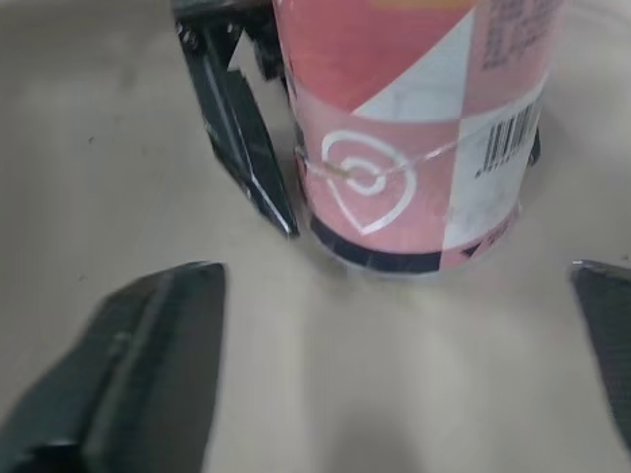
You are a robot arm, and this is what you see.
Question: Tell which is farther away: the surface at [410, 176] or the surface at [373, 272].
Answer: the surface at [373, 272]

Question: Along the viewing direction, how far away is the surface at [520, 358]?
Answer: 120 mm

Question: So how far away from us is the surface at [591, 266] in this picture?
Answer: 92 mm

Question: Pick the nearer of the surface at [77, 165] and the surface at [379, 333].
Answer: the surface at [379, 333]

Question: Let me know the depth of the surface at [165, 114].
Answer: 197 mm

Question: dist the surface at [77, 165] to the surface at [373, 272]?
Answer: 108 mm

